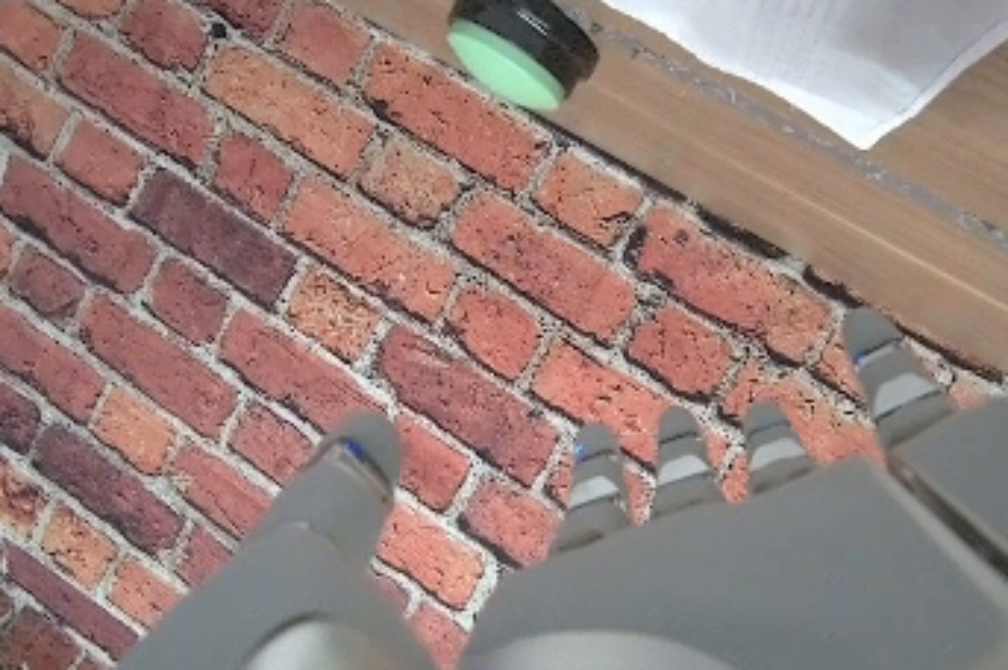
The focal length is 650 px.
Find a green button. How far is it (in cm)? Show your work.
Position in the image: (501, 63)
Edges: (451, 33), (558, 104)
Size in the image = sqrt((558 - 451)^2 + (104 - 33)^2) = 128 px
Real size: about 6.6 cm
Depth = focal length * real size / size in the image = 650 * 6.6 / 128 = 33.5 cm
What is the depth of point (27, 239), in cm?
68.7
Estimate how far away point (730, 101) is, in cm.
31.6
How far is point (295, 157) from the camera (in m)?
0.639
